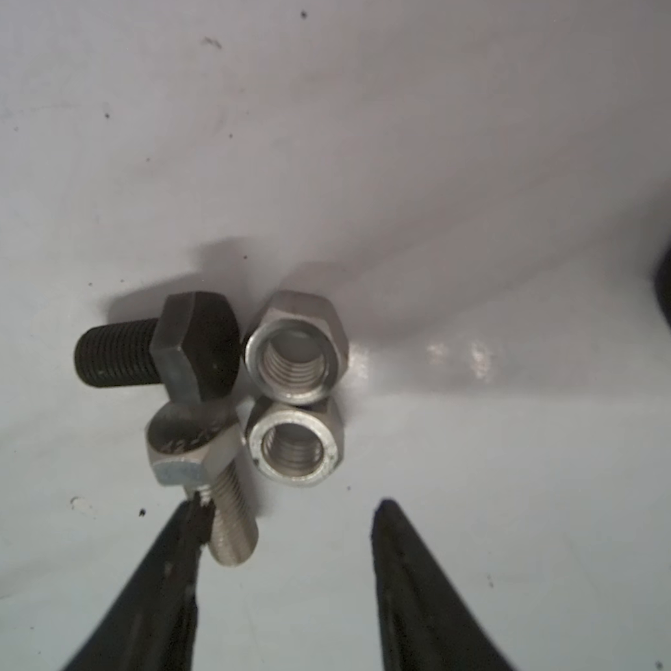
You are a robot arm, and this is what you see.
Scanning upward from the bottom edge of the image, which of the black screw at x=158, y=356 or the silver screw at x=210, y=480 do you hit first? the silver screw
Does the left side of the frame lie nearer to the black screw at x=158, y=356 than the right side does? yes
